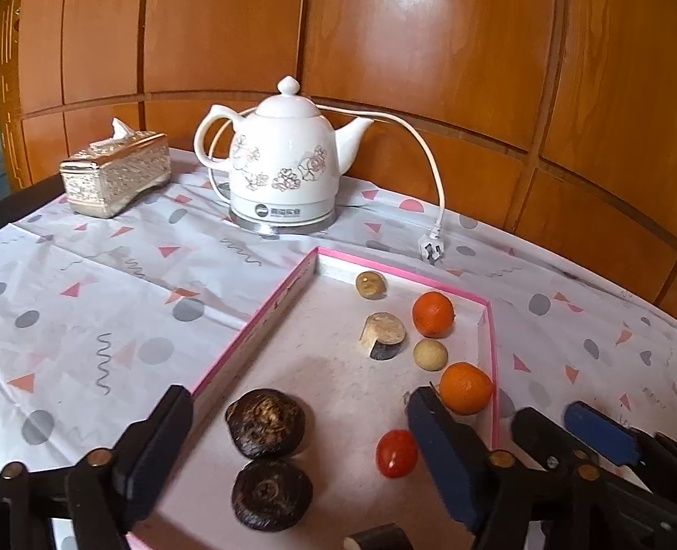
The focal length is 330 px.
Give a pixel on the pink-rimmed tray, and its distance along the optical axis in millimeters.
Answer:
(248, 332), 231 millimeters

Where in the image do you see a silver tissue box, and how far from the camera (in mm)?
(115,175), 396 mm

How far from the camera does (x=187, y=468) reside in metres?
0.157

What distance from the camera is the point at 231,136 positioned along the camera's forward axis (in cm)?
55.7

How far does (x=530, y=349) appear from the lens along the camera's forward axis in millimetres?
308

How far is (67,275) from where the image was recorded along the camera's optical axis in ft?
0.949

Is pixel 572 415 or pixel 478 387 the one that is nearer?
pixel 572 415

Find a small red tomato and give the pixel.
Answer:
[395,453]

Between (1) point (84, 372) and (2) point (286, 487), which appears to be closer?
(2) point (286, 487)

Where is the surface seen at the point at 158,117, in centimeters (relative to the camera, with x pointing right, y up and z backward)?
(-37.2, 34.7, -57.9)

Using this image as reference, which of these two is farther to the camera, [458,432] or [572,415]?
[572,415]

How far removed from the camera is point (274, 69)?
0.475 metres

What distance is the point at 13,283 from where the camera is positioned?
10.07 inches

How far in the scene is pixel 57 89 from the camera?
0.593 meters

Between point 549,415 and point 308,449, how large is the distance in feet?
0.711

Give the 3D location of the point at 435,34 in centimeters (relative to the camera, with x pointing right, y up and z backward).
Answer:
(15.2, 35.0, -37.9)

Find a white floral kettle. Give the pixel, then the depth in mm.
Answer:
[280,164], 368 mm

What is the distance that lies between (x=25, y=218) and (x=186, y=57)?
42.7cm

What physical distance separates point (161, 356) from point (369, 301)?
195mm

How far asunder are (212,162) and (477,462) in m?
0.449

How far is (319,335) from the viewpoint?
0.273m
